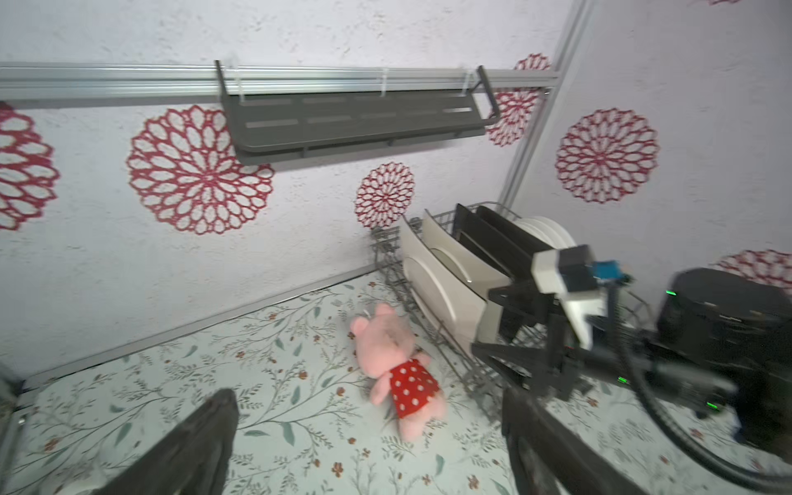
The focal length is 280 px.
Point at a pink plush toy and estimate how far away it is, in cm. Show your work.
Position in the image: (389, 361)
Edges: (372, 388), (422, 352)
Size in the image = sqrt((422 - 372)**2 + (388 - 352)**2) = 62 px
Real size ~ 10.9 cm
Distance = focal length * real size / size in the image = 280 * 10.9 / 62 = 49.2 cm
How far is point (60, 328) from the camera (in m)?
0.471
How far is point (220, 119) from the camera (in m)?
0.424
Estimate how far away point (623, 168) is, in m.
0.645
